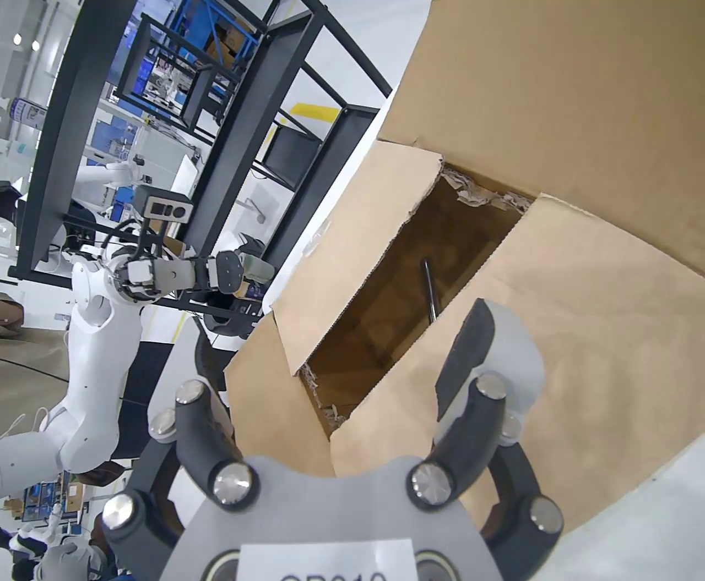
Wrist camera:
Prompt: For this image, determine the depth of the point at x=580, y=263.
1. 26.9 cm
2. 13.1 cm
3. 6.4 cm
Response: 2

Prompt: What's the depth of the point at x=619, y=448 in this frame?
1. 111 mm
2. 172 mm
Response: 1

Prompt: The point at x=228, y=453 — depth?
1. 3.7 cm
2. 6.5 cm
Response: 2

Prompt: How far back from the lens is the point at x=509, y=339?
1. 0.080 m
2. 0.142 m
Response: 1

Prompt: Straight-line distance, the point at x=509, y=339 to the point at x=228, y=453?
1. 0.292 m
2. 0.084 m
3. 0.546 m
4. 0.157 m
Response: 2

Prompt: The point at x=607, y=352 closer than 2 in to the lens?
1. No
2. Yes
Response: 1

